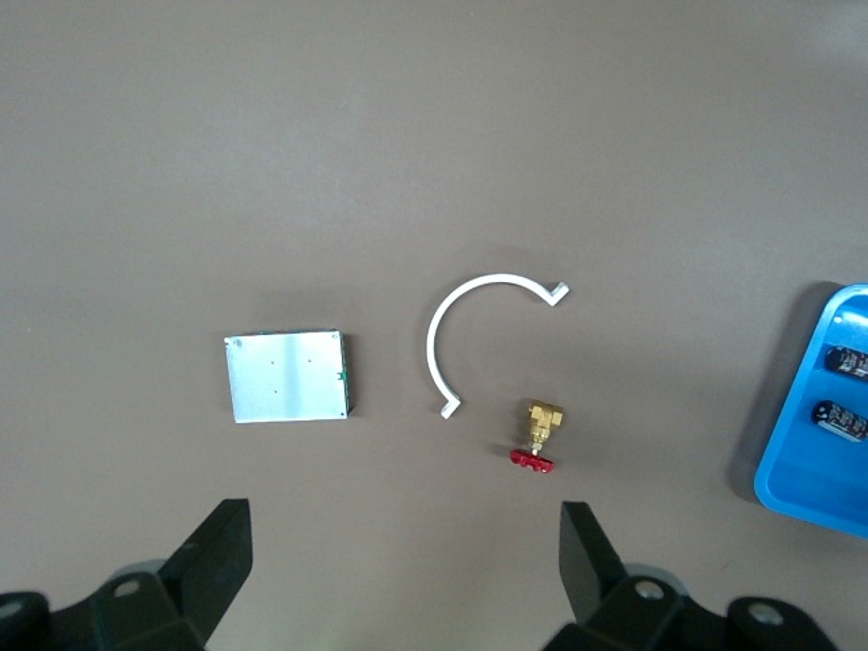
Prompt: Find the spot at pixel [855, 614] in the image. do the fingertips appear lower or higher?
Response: Higher.

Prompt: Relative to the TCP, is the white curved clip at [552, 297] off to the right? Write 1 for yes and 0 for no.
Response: 1

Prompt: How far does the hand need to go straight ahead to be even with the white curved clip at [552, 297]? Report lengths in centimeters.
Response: 41.0 cm.

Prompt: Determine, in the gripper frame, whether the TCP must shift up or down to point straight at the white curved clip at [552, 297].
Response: Up.

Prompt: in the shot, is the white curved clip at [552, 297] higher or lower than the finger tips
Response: Higher.

